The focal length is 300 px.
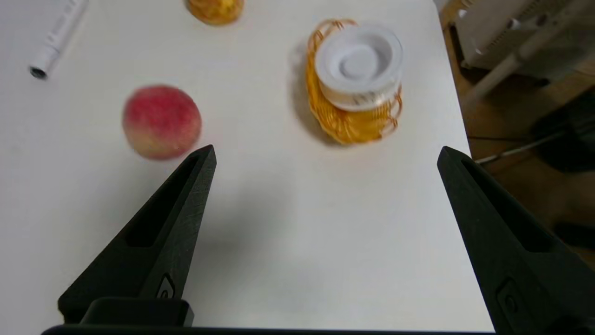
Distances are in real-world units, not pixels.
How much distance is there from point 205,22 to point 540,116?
1821 mm

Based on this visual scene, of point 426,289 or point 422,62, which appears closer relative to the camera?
point 426,289

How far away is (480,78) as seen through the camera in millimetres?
1589

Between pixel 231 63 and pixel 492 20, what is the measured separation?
130.3 centimetres

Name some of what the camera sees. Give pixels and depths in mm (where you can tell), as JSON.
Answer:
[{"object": "orange-yellow woven basket", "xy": [348, 126], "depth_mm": 355}, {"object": "flat round white ring-shaped case", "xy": [359, 65]}, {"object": "peach", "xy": [161, 122], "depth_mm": 279}]

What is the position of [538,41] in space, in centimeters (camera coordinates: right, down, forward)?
(77.8, -41.7, 97.4)

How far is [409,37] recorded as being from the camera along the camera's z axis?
0.50 meters

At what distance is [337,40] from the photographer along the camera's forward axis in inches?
14.71

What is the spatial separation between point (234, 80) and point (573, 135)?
65.10 inches

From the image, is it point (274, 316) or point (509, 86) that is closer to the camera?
point (274, 316)

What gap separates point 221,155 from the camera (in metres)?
0.35

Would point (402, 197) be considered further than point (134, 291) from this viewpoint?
Yes

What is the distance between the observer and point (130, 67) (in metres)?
0.37

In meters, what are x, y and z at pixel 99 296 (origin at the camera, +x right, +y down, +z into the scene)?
(-0.041, 0.026, 0.062)

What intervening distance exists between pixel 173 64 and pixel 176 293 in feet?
1.21

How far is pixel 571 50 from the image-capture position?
1.36 metres

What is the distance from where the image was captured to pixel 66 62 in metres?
0.36

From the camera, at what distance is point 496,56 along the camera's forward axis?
1.42 metres
